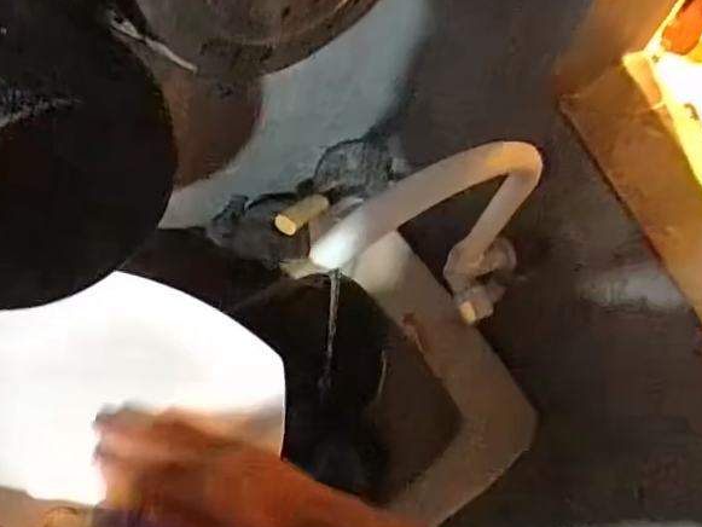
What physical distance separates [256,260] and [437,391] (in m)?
0.27

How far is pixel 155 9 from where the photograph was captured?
36.7 centimetres

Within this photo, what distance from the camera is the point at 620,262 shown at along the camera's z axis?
2.051 ft

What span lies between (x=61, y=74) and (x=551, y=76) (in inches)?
17.11

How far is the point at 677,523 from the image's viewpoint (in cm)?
65.9

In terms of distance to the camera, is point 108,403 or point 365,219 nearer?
point 365,219

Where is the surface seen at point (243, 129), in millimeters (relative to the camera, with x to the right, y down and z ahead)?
(-112, -132, 715)

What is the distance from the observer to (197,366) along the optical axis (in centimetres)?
59.6

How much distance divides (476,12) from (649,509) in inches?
20.10

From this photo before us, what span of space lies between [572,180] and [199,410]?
402 millimetres

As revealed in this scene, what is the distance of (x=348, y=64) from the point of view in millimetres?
739

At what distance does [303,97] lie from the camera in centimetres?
74.2

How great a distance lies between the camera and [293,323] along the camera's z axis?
2.608 ft

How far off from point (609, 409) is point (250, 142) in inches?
18.13

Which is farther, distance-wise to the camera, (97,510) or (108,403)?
(108,403)

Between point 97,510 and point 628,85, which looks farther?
point 628,85

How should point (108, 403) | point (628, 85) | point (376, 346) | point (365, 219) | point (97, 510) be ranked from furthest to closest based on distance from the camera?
point (376, 346) → point (628, 85) → point (108, 403) → point (97, 510) → point (365, 219)

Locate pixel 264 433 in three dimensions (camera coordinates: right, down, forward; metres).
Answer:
(-0.077, 0.148, 0.584)

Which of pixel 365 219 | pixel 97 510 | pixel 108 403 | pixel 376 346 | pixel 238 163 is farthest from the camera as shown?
pixel 376 346

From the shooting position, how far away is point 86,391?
1.819 ft

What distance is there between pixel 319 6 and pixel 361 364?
0.49m

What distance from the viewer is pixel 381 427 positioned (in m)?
0.85

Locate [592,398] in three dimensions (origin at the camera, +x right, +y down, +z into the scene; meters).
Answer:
(0.251, 0.145, 0.749)
